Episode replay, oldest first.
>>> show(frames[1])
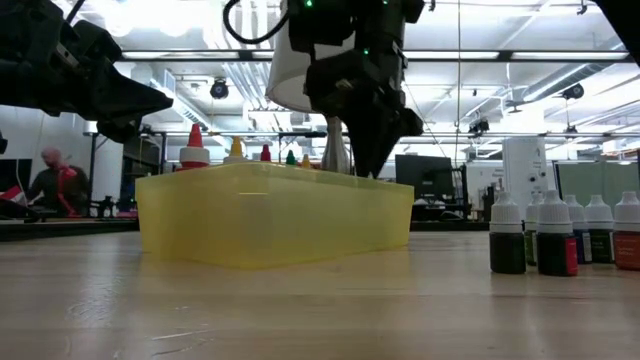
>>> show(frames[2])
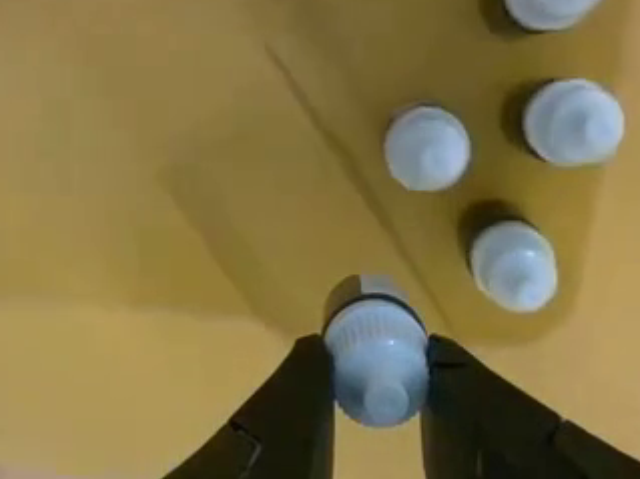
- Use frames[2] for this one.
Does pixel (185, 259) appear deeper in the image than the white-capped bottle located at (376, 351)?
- Yes
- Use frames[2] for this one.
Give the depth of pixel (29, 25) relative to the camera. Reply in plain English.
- Somewhere near 0.173 m.
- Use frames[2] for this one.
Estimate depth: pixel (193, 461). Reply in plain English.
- Maybe 0.065 m.
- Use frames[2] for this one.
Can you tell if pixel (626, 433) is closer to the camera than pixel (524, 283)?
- No
